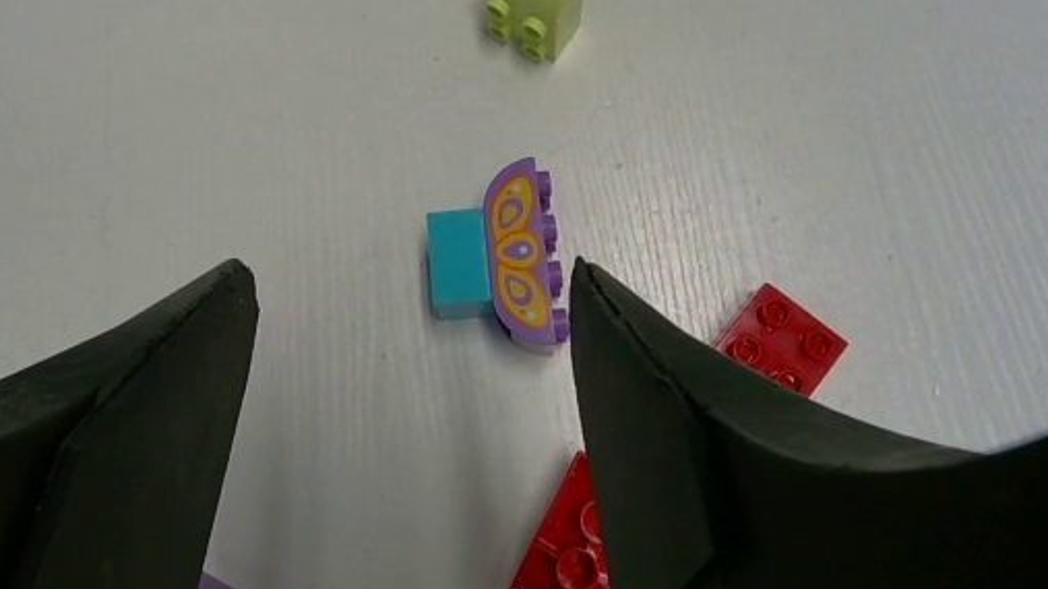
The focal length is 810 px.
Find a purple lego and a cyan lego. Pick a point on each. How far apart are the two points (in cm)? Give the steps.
Purple lego: at (524, 271), depth ~ 26.3 cm
Cyan lego: at (455, 232), depth ~ 26.9 cm
Gap across the image ~ 2.5 cm
Depth gap = 26.9 - 26.3 = 0.6 cm
Distance = sqrt(gap across the image**2 + depth gap**2) = sqrt(2.5**2 + 0.6**2) = 2.6 cm
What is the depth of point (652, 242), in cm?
29.2
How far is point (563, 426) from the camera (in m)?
0.276
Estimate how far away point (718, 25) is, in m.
0.315
